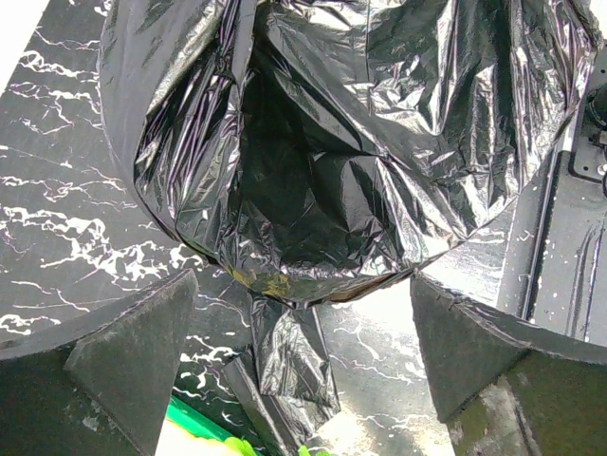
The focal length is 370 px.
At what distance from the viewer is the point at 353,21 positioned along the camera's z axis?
20.4 cm

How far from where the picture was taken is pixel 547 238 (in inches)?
17.75

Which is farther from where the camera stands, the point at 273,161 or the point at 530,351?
the point at 273,161

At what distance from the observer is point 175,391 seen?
0.425 m

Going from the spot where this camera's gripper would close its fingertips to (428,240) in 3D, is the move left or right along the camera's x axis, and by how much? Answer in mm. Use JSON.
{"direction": "right", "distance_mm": 60}

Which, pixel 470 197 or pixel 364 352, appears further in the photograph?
pixel 364 352

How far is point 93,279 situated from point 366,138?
1.356ft

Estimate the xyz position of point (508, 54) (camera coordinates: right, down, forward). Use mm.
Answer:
(107, -92, 191)

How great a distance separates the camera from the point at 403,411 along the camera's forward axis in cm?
41.6

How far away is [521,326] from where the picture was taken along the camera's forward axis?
90 millimetres

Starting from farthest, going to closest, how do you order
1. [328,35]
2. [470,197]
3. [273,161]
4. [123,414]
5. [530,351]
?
1. [273,161]
2. [328,35]
3. [470,197]
4. [123,414]
5. [530,351]

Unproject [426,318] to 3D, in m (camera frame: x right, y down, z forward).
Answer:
(0.043, 0.031, 0.129)

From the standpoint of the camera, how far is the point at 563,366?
0.200 feet

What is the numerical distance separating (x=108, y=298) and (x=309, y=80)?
0.390m

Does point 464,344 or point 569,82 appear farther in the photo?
point 569,82

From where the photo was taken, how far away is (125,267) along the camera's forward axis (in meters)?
0.455

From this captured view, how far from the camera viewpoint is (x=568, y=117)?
19.7cm

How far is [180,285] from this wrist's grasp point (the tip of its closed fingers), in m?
0.046

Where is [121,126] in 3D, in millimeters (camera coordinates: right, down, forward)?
(-91, -52, 183)

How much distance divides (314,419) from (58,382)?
395 millimetres

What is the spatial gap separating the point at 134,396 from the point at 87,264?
0.424 meters

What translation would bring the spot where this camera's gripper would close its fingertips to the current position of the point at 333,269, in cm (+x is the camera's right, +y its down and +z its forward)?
(1.5, -0.1, 2.6)

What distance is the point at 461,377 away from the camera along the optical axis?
0.329ft

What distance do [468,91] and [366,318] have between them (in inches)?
11.81

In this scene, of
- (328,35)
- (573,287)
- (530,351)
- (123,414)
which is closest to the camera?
(530,351)

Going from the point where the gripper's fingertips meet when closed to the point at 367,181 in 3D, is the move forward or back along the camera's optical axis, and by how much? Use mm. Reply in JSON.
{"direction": "forward", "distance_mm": 33}

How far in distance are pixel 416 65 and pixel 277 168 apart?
9.8cm
